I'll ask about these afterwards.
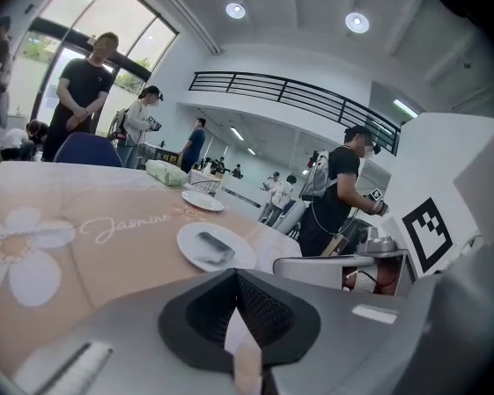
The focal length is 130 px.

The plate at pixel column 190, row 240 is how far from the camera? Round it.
about 0.2 metres
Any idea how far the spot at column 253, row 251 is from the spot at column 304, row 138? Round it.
about 3.7 metres
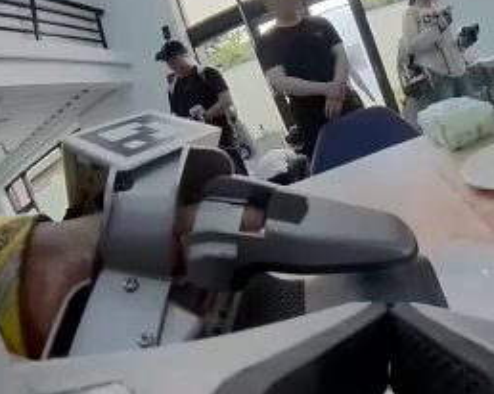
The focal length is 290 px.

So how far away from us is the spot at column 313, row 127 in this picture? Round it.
about 1.5 metres
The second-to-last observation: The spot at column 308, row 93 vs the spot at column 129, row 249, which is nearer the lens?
the spot at column 129, row 249
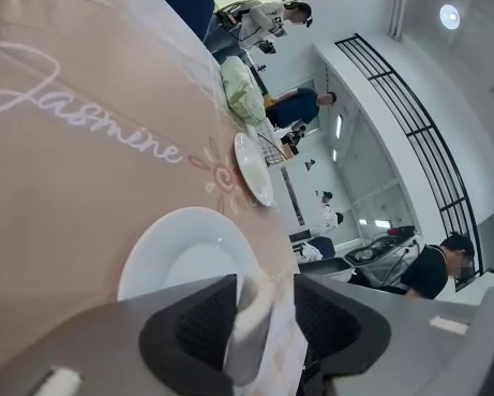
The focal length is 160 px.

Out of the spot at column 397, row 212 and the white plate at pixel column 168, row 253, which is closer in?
the white plate at pixel column 168, row 253
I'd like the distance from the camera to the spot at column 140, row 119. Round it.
about 0.1 metres
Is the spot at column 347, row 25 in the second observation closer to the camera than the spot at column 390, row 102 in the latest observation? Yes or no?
no
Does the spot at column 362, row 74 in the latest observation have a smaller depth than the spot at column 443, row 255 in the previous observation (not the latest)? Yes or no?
no
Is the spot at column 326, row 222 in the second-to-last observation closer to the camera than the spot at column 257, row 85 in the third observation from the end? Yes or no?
yes
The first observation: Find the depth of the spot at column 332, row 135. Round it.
about 2.5 metres
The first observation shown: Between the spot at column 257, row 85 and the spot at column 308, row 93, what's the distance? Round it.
about 1.3 metres
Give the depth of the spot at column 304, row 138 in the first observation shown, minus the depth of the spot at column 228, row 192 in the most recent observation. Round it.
3.0 metres
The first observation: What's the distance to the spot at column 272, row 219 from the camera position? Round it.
about 3.0 metres
